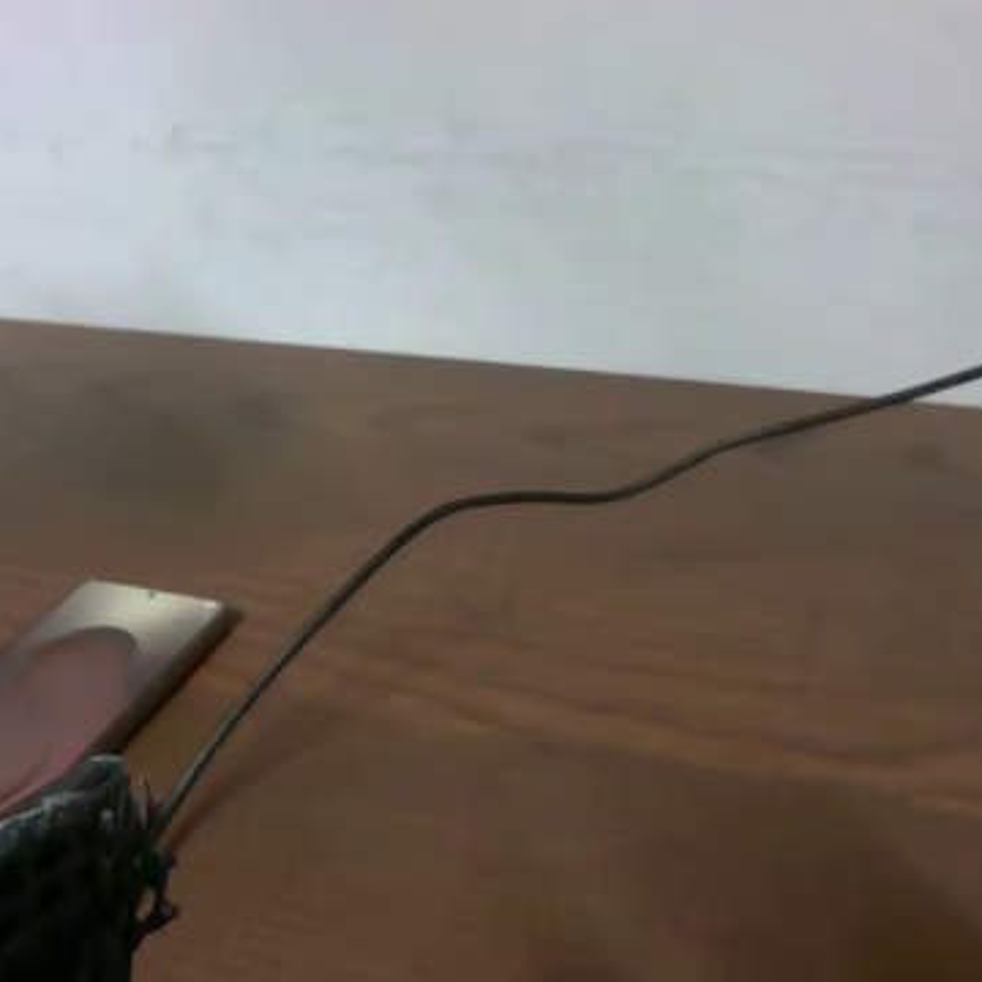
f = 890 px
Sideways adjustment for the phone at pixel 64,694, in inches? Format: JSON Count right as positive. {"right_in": -7}
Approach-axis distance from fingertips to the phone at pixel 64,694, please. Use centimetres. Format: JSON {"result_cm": 19}
